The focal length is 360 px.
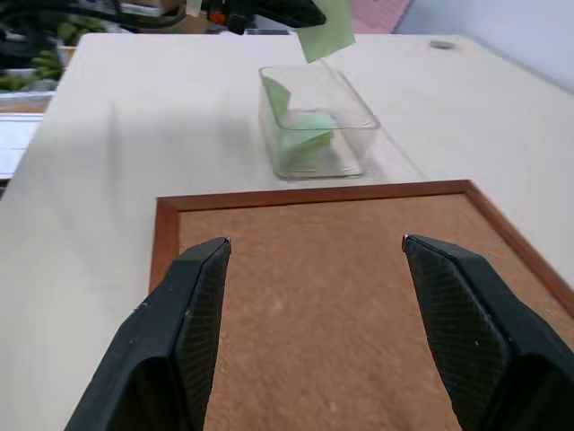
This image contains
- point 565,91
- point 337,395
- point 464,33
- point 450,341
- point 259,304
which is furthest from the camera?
point 464,33

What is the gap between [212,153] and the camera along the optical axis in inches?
14.47

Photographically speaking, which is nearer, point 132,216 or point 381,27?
point 132,216

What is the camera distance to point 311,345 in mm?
208

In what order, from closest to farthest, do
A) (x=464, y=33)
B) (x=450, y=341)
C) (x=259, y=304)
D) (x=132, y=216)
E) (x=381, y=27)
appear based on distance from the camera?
(x=450, y=341) → (x=259, y=304) → (x=132, y=216) → (x=464, y=33) → (x=381, y=27)

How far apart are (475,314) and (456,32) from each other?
0.96 metres

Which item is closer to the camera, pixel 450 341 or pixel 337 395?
pixel 450 341

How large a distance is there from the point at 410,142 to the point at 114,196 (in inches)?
12.74

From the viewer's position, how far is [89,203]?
29.9cm

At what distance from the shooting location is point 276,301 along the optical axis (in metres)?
0.23

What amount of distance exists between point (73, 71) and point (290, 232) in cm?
44.0

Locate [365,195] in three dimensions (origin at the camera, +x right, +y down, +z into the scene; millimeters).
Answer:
(75, -18, 318)

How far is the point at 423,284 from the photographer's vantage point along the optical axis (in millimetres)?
92

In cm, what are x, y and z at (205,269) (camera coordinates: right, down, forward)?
(-1.6, 1.2, 7.5)

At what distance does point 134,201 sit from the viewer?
30.5 centimetres

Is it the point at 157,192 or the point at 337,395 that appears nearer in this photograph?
the point at 337,395

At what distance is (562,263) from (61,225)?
404mm

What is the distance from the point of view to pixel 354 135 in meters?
0.34

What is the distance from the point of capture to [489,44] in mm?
745

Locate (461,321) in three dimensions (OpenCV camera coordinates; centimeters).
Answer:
(3.6, 2.1, 7.1)

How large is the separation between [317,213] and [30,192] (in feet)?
0.83

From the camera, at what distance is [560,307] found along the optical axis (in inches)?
9.57

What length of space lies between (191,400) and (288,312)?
164 mm
